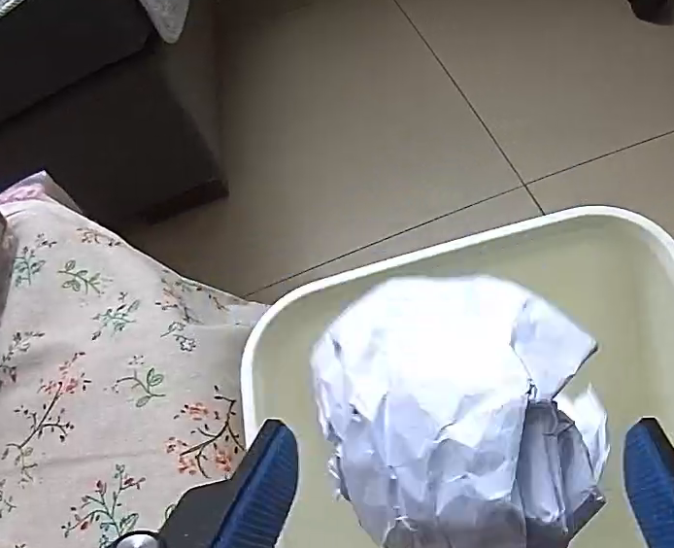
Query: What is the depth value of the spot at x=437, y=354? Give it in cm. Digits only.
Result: 13.8
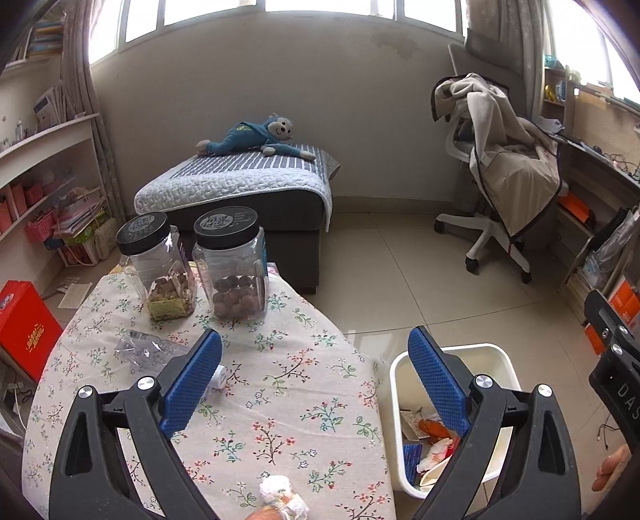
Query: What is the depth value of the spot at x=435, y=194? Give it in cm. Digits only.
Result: 123.9
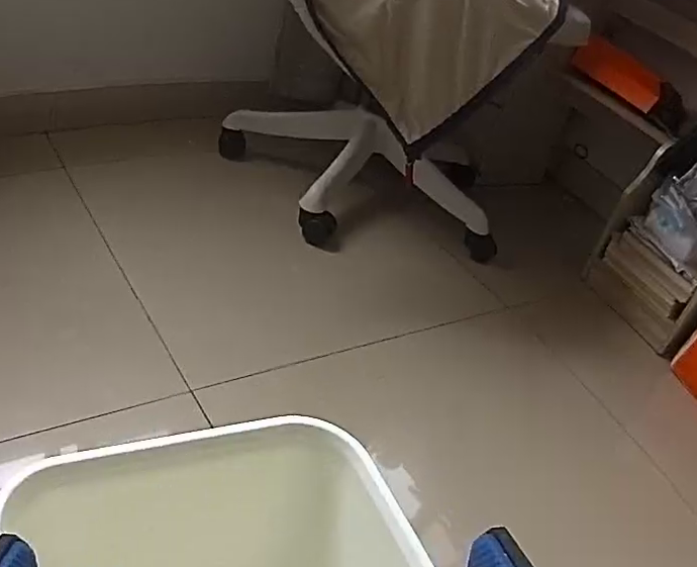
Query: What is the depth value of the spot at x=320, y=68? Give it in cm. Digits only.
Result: 134.2
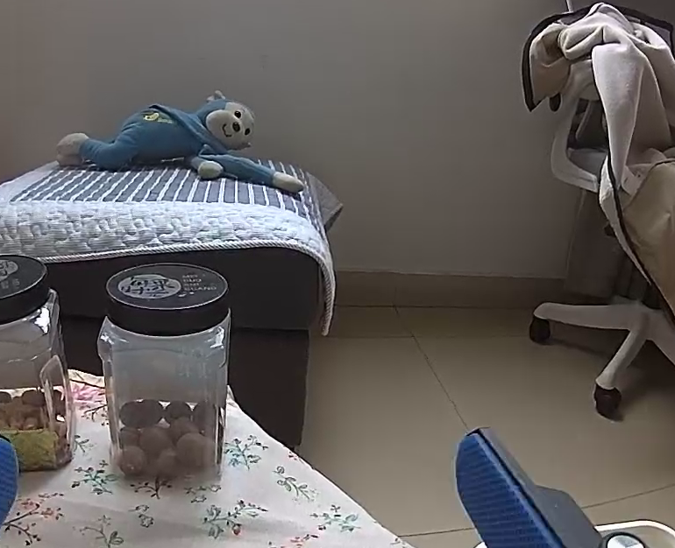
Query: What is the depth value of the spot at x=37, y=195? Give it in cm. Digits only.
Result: 69.7
